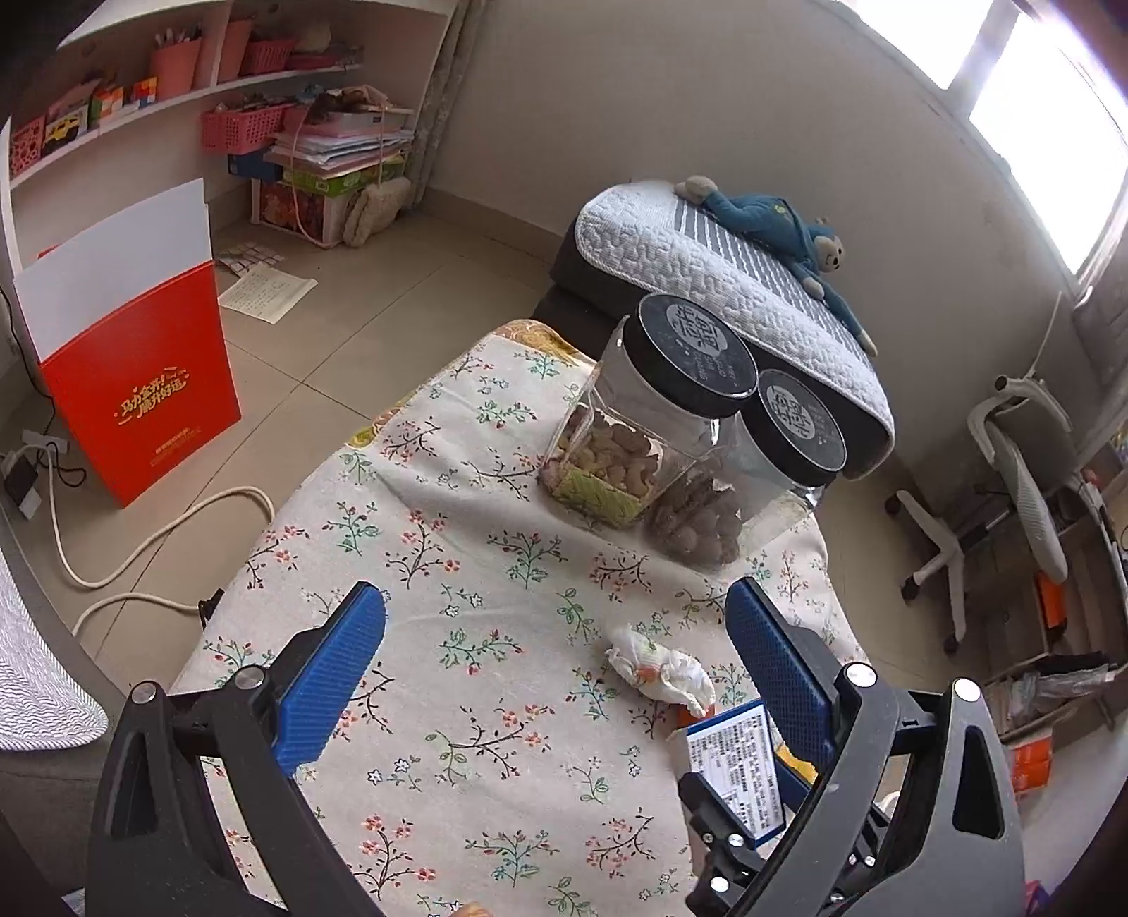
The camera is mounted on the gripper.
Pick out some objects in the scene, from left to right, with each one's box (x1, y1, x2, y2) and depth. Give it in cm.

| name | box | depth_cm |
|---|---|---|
| paper sheet | [219, 263, 317, 324] | 70.9 |
| stack of papers | [265, 130, 413, 172] | 61.3 |
| clear jar with black lid | [539, 293, 756, 527] | 23.5 |
| crumpled white plastic bag | [606, 627, 716, 719] | 25.6 |
| clear jar with black lid | [649, 369, 847, 569] | 25.6 |
| blue stuffed monkey | [675, 176, 877, 357] | 66.1 |

